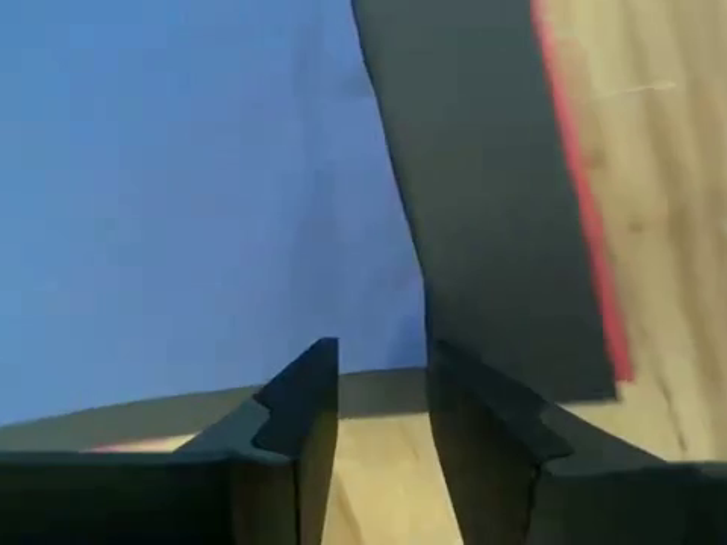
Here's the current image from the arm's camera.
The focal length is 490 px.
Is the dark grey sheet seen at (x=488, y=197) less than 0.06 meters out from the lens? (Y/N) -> N
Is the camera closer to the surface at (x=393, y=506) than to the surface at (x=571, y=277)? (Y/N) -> N
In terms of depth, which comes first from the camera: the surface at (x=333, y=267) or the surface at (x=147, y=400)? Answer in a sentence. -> Between the surface at (x=333, y=267) and the surface at (x=147, y=400), the one that comes first in depth is the surface at (x=333, y=267).
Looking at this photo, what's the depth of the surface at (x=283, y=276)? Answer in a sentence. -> From the viewpoint of this photo, the surface at (x=283, y=276) is 0.134 meters away.
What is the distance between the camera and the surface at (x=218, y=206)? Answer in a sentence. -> Relative to the camera, the surface at (x=218, y=206) sits at a depth of 0.134 meters.
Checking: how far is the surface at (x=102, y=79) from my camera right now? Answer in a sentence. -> From where the picture was taken, the surface at (x=102, y=79) is about 0.133 meters away.
